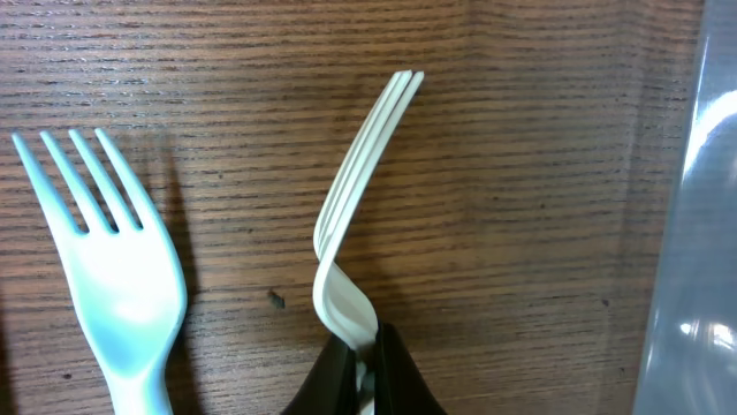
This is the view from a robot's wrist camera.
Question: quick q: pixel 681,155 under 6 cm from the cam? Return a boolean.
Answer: false

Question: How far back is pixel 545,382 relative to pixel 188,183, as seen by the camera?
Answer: about 2.2 cm

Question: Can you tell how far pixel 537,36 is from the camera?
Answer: about 8.8 cm

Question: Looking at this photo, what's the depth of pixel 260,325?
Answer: about 9.8 cm

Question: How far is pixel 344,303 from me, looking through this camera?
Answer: about 9.2 cm

